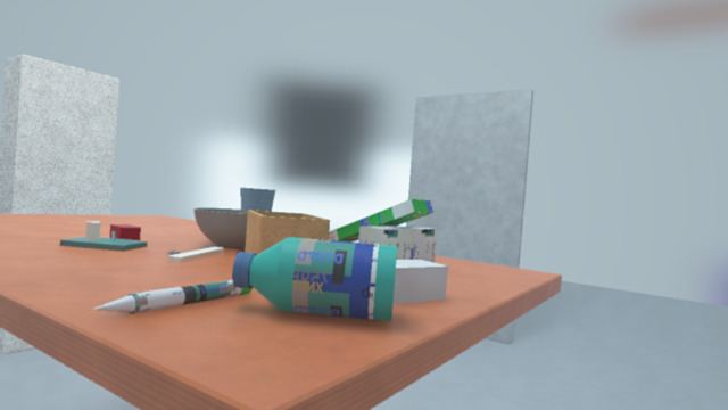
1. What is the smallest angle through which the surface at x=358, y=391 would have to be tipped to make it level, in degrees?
90°
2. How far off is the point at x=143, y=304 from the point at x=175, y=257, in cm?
24.4 cm
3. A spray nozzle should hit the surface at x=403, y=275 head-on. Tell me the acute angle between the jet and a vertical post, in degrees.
90°
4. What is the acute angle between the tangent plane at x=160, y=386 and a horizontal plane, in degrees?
90°
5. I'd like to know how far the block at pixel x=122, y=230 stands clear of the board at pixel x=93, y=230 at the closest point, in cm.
0.6 cm
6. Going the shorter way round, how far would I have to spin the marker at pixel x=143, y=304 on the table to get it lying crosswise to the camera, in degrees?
56°
